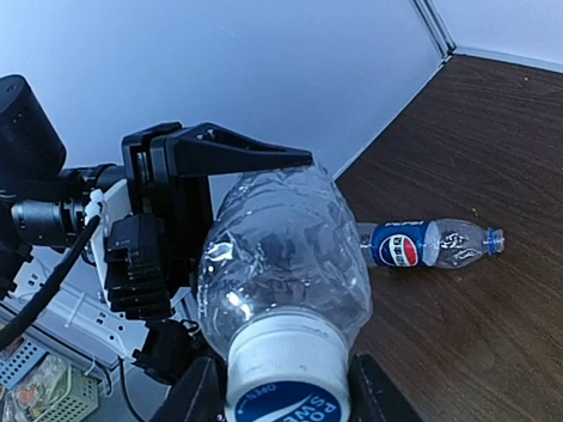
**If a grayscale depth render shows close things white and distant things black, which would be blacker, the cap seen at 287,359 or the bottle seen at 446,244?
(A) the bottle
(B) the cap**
(A)

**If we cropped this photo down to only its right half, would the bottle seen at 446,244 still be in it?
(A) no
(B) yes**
(B)

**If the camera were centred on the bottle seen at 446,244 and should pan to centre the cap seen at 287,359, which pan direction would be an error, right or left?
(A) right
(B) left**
(A)

